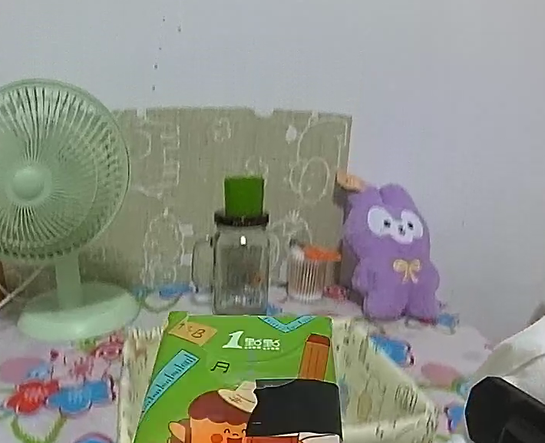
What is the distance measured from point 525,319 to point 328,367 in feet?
3.028

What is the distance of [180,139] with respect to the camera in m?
0.698

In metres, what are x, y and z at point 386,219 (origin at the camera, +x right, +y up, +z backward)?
(0.167, 0.008, -0.688)

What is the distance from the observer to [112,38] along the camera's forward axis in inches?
25.47

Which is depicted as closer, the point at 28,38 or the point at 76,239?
the point at 76,239

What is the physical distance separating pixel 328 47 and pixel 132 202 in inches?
15.14

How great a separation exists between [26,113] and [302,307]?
17.68 inches

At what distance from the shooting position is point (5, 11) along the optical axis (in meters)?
0.601

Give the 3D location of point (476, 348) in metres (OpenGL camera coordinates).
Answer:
(0.273, -0.153, -0.569)

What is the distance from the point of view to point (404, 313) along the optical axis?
657mm

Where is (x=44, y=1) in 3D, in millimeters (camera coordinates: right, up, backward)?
(-325, 363, -611)

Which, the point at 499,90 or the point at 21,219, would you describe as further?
the point at 499,90

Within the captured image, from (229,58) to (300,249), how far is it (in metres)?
0.306

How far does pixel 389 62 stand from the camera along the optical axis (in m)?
0.725

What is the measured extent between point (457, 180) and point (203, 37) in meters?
0.473

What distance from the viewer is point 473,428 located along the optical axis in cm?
10.7

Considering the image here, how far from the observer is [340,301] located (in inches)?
27.53

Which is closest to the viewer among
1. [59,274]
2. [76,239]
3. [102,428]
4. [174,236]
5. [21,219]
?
[102,428]

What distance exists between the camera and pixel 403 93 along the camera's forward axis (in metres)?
0.740

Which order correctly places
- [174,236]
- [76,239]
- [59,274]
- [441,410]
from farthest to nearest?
[174,236]
[59,274]
[76,239]
[441,410]

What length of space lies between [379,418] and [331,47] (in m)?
0.573

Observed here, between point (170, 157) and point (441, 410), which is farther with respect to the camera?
point (170, 157)

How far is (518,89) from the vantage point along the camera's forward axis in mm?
772
